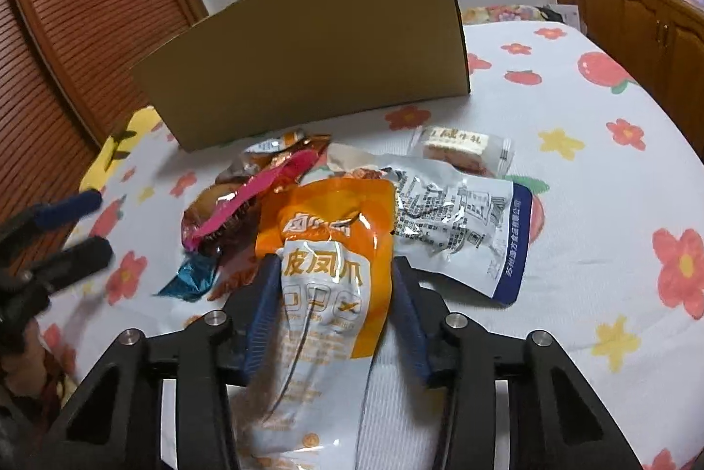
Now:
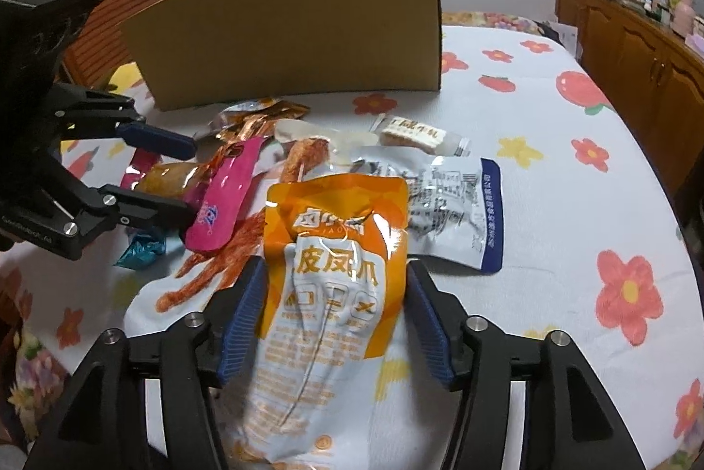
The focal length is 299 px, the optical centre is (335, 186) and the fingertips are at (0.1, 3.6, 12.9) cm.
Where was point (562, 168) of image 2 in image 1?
[603, 153]
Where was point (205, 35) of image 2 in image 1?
[220, 69]
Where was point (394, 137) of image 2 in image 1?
[437, 149]
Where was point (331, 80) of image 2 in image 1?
[359, 98]
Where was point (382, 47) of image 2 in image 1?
[406, 58]
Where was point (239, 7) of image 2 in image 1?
[251, 36]
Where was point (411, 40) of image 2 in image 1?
[434, 46]
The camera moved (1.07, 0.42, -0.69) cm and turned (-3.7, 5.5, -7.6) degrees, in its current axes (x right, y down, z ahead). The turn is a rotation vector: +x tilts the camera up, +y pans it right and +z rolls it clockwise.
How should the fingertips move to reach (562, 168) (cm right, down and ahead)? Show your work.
Match in image 1: (603, 153)
Lens distortion: too large to triangulate
Estimated depth ≈ 15.0 cm
Right of the camera ≈ 14.5 cm
Down from the camera ≈ -1.2 cm
Offset = (right, down, depth) - fingertips = (14.5, -1.2, 15.0) - (0.1, 3.6, 12.9) = (14.4, -4.8, 2.1) cm
Between the fingers? no
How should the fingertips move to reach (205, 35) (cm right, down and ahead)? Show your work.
Match in image 1: (220, 69)
Lens distortion: too large to triangulate
Estimated depth ≈ 22.0 cm
Right of the camera ≈ -11.4 cm
Down from the camera ≈ -13.2 cm
Offset = (right, down, depth) - fingertips = (-11.4, -13.2, 22.0) - (0.1, 3.6, 12.9) = (-11.5, -16.8, 9.1) cm
Between the fingers? no
